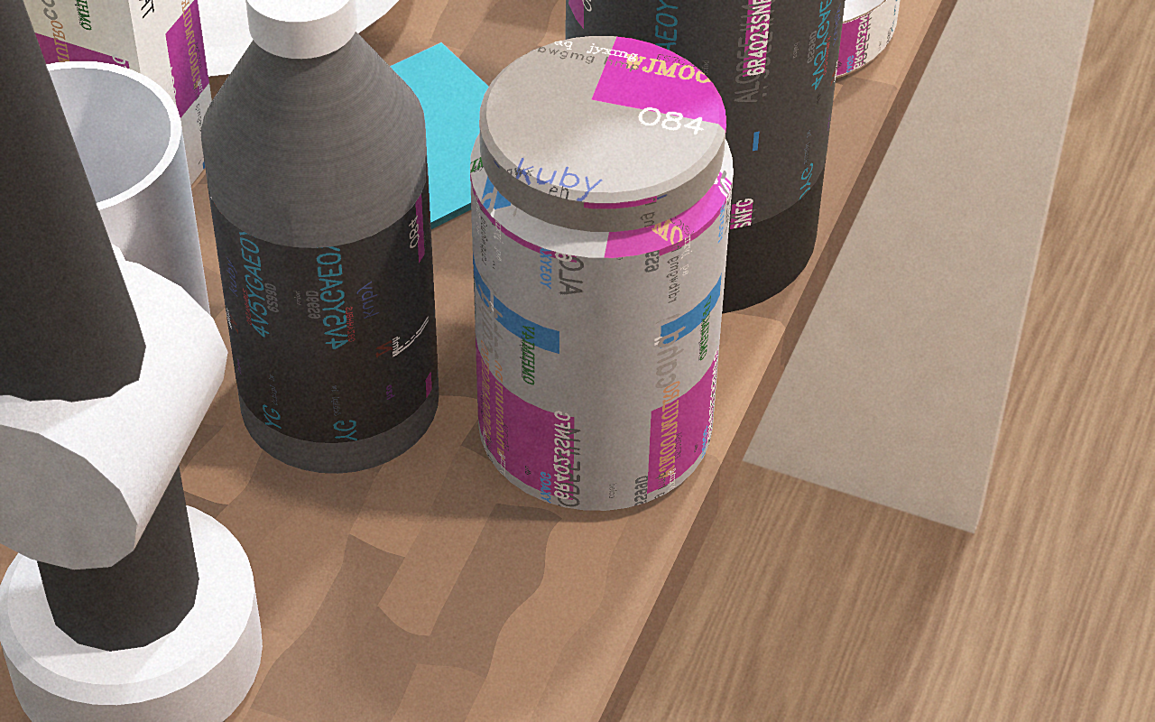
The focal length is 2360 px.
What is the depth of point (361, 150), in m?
0.66
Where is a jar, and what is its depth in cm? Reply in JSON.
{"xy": [599, 269], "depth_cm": 65.1}
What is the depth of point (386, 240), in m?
0.68
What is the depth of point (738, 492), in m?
1.80
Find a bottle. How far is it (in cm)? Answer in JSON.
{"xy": [323, 240], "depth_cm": 67.0}
